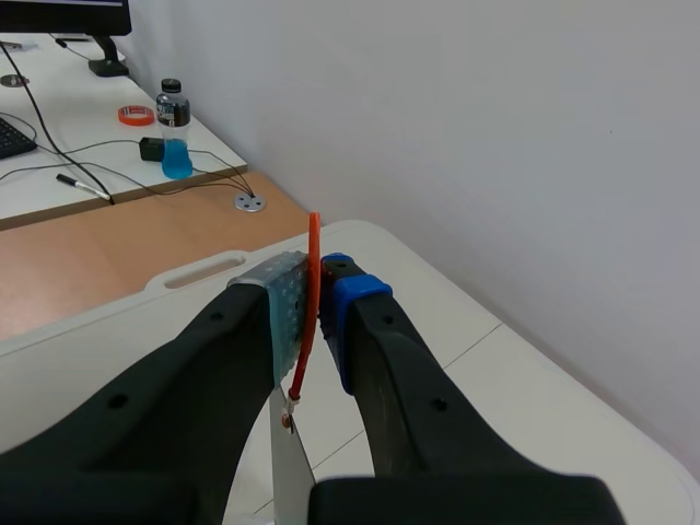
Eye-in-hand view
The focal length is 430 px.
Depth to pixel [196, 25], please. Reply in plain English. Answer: 109.5 cm from the camera.
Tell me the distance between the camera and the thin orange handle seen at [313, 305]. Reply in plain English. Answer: About 12.3 cm from the camera.
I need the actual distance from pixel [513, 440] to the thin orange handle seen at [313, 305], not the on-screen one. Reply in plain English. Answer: Just about 39.7 cm.
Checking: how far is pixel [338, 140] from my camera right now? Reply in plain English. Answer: Looks like 86.2 cm.
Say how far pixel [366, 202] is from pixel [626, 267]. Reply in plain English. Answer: That's roughly 47.4 cm.
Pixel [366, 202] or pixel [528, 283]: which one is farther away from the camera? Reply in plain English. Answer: Pixel [366, 202] lies farther out.
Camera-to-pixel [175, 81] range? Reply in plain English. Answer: It's roughly 90.2 cm from the lens.
